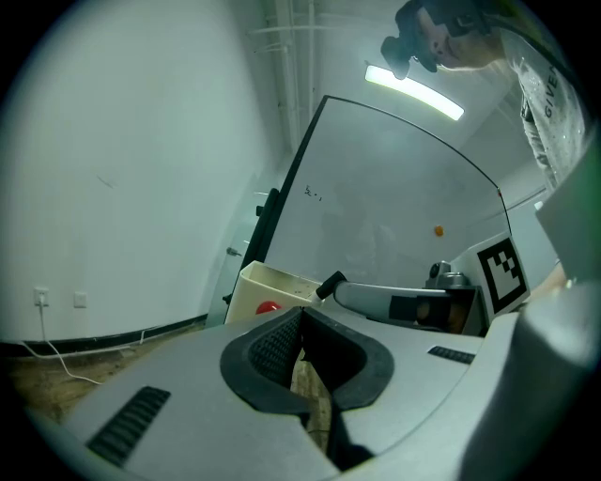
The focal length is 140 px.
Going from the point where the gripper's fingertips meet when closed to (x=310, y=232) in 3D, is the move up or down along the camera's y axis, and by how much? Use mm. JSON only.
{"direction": "up", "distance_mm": 68}

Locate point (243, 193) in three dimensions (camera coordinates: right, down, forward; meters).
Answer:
(-0.787, -0.644, 1.842)

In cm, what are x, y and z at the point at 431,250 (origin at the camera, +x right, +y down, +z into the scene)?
(35.8, 3.0, 30.6)

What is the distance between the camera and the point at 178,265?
3.557 ft

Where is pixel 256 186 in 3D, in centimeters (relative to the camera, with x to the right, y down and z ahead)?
(-69.0, -83.9, 212.0)

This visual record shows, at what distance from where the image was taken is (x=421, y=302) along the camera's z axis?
0.09m

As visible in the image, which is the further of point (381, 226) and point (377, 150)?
point (377, 150)

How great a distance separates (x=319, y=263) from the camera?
0.29m

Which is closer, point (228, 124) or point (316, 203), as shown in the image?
point (316, 203)

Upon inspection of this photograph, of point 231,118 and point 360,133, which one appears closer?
point 360,133

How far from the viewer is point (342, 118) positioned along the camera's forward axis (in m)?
0.42

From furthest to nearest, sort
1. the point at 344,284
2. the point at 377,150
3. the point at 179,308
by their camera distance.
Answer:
1. the point at 179,308
2. the point at 377,150
3. the point at 344,284

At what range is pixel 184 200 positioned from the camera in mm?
1008

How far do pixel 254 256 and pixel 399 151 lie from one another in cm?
57.3

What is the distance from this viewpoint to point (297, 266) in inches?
11.37

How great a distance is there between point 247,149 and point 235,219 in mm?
947

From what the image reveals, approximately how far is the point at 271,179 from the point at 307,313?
278.0cm

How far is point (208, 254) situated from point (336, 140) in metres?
1.66

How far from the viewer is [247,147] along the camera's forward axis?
160.1 centimetres

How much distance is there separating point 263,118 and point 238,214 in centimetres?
147.1

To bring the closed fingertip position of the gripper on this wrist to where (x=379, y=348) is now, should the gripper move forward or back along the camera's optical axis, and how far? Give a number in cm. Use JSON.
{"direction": "back", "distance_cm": 5.6}

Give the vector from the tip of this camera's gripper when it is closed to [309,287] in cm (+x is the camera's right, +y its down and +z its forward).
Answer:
(0.7, 2.4, 11.3)

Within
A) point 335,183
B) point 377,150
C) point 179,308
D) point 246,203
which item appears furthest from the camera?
point 246,203

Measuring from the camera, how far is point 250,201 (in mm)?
2062

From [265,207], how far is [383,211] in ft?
0.95

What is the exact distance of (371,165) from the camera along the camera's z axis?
364mm

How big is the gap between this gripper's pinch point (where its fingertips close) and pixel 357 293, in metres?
0.05
